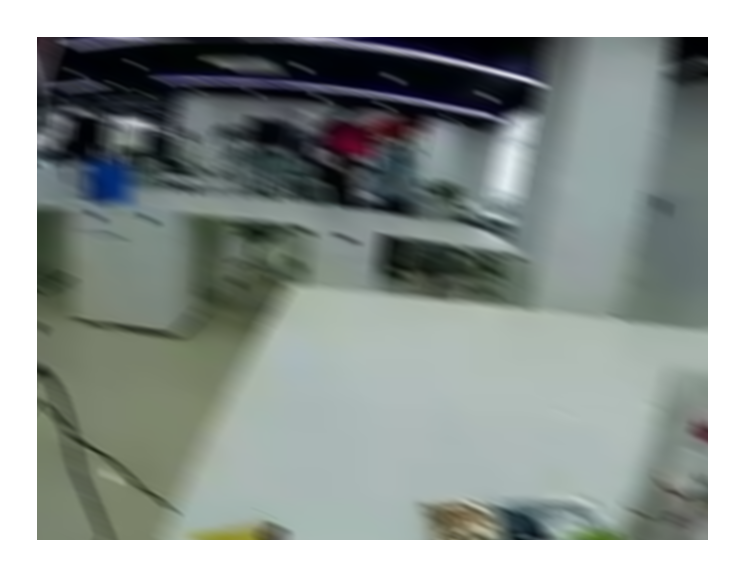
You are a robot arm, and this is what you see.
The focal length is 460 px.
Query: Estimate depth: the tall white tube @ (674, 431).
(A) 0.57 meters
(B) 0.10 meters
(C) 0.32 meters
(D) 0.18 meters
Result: C
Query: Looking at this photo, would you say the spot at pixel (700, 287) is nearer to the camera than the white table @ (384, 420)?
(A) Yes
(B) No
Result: B
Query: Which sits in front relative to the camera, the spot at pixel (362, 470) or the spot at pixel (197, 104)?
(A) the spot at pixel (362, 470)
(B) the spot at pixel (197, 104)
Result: A
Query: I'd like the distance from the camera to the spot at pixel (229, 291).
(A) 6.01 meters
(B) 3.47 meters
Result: B
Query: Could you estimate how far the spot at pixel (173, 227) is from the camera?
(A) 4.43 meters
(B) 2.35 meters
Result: B
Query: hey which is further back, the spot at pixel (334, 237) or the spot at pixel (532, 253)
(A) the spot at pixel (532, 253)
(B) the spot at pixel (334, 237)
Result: A
